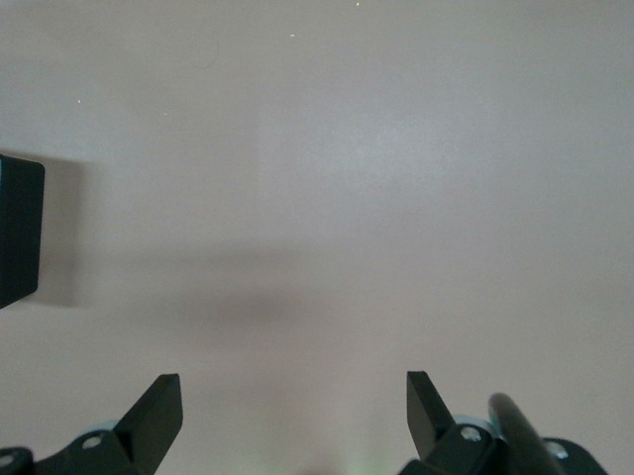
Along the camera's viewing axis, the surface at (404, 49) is 24.0 in out.
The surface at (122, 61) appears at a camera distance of 24.1 in.
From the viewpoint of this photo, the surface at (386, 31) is 23.8 in away.
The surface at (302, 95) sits 24.3 in from the camera.
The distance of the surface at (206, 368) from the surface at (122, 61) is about 21.1 in.
